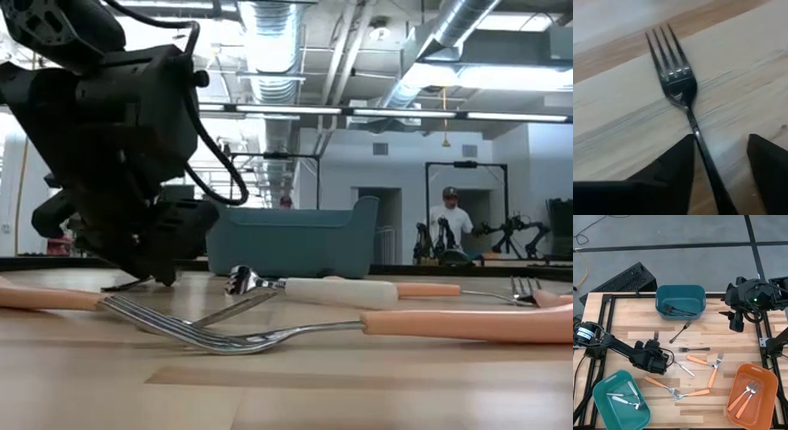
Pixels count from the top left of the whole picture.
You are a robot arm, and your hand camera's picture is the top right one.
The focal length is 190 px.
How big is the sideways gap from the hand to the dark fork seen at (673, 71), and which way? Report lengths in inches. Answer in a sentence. Relative to the jaws, the side-to-side position of the dark fork seen at (673, 71) is 1.2 in to the left.
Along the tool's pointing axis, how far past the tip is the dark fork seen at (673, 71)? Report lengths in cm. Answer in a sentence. Projected onto the approach axis, the distance from the fingertips to the dark fork seen at (673, 71) comes to 2.3 cm.
